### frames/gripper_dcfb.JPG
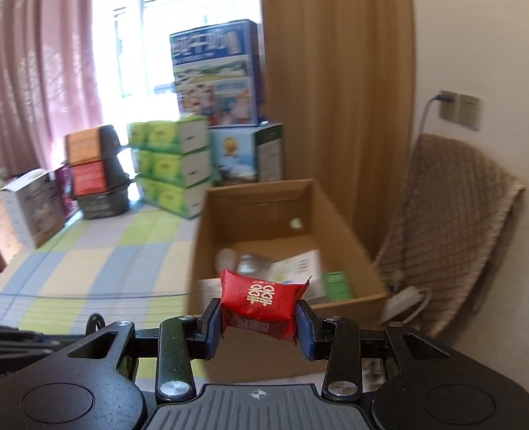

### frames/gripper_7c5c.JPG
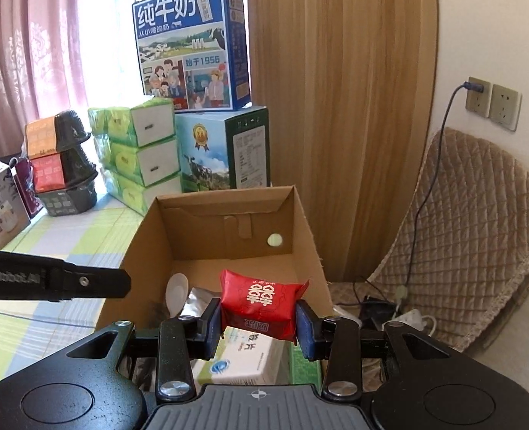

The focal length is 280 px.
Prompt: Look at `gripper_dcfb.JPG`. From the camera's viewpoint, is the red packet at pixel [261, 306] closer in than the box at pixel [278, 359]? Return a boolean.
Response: True

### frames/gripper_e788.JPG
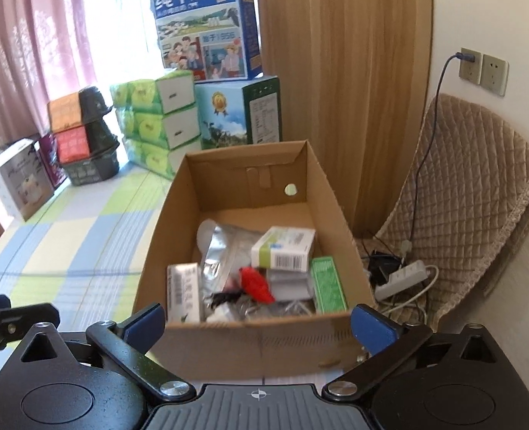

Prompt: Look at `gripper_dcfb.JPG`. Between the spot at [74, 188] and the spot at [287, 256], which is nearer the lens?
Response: The spot at [287, 256]

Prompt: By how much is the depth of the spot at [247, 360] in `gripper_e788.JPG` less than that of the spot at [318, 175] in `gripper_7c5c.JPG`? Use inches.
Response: 19.8 inches

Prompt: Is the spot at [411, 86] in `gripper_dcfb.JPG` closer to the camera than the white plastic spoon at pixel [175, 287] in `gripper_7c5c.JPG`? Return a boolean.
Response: False

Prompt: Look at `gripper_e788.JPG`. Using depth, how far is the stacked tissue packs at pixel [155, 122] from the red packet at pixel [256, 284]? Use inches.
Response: 17.3 inches

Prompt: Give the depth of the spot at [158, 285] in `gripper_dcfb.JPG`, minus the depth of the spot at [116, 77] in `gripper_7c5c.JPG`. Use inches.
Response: -34.4 inches

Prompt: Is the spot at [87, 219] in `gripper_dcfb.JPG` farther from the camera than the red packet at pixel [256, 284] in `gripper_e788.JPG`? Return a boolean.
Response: True

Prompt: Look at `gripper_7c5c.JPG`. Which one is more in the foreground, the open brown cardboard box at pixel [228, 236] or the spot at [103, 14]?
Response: The open brown cardboard box at pixel [228, 236]

